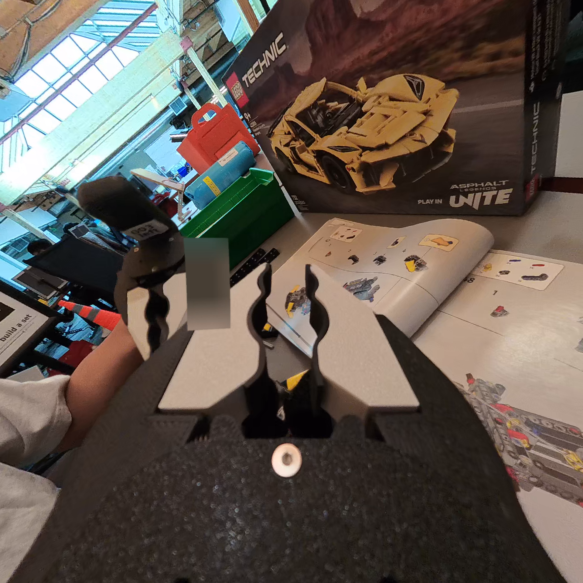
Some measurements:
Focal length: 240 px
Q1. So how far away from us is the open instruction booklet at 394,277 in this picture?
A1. Its depth is about 23.2 centimeters.

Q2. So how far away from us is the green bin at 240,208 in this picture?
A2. Its depth is about 48.9 centimeters.

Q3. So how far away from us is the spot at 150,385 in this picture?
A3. Its depth is about 6.8 centimeters.

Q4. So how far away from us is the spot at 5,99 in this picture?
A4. Its depth is about 314.4 centimeters.

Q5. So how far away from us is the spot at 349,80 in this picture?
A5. Its depth is about 25.3 centimeters.

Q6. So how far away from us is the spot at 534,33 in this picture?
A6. Its depth is about 16.0 centimeters.

